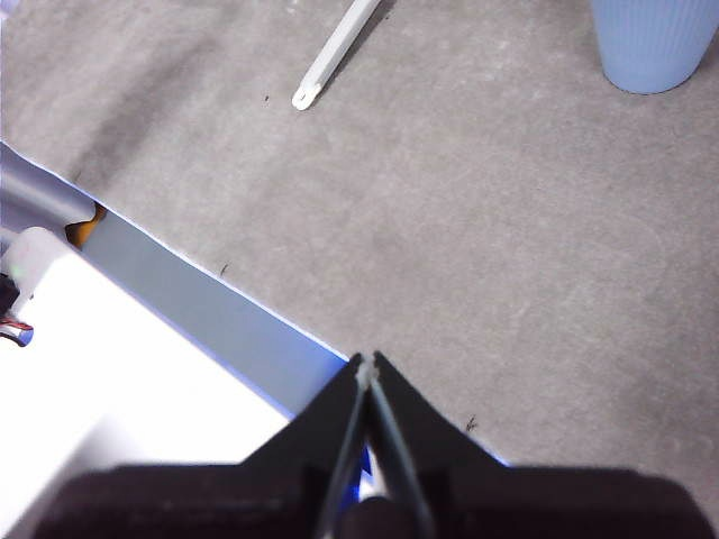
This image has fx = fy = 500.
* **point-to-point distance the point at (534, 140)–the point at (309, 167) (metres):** 0.17
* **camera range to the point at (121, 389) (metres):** 0.39
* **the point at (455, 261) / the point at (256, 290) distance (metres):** 0.15
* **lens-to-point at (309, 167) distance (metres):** 0.40
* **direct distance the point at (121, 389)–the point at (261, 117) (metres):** 0.25
